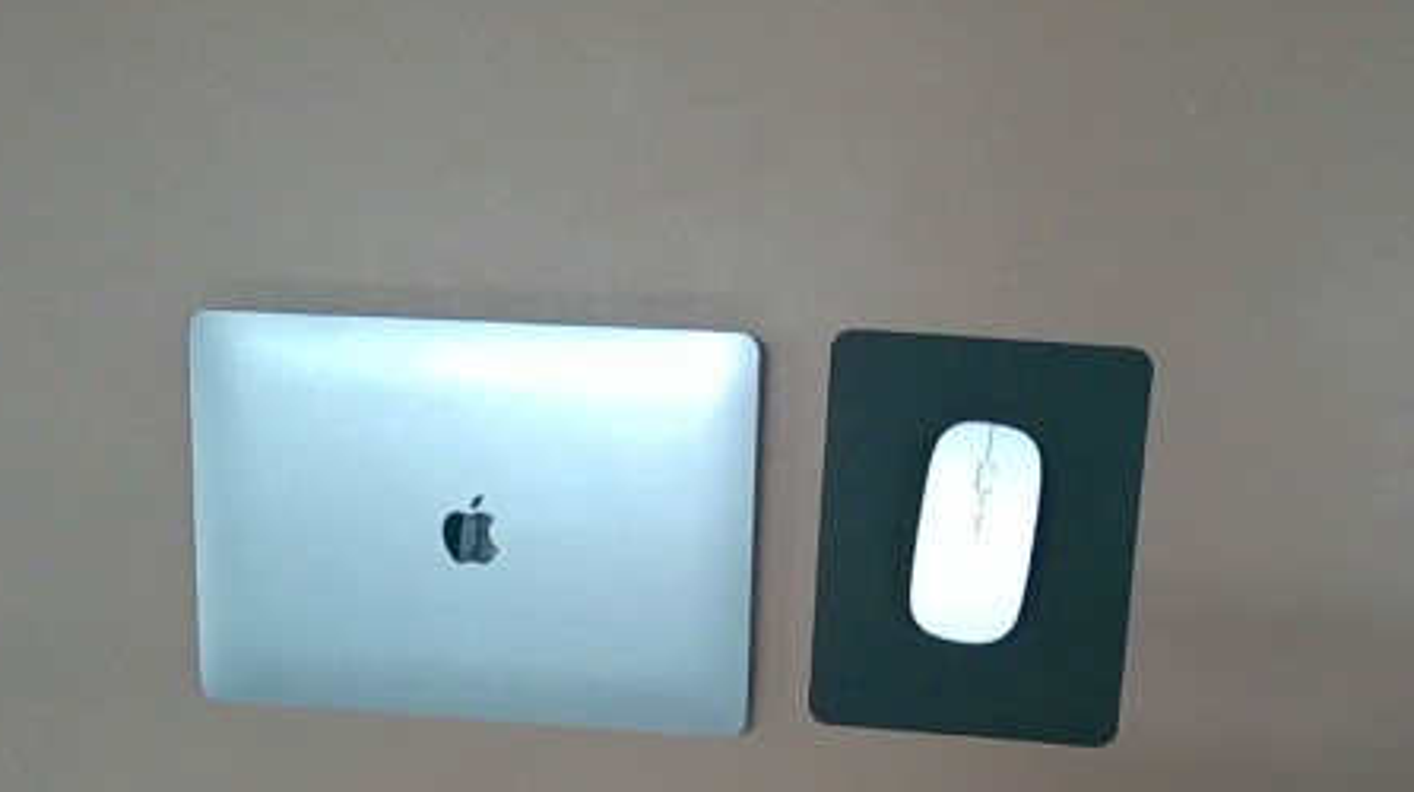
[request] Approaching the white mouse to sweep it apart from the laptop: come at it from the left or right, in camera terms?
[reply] left
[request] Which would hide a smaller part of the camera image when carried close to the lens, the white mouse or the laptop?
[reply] the white mouse
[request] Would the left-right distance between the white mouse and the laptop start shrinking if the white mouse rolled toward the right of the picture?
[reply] no
